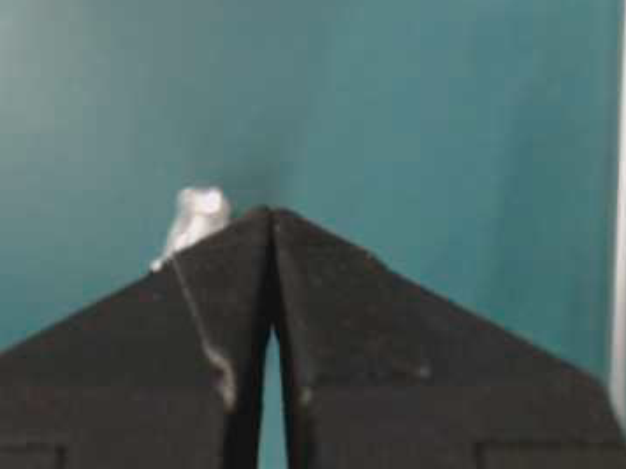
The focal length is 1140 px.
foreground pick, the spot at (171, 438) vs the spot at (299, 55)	The spot at (171, 438)
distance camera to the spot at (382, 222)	23 centimetres
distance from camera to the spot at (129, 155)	23 centimetres
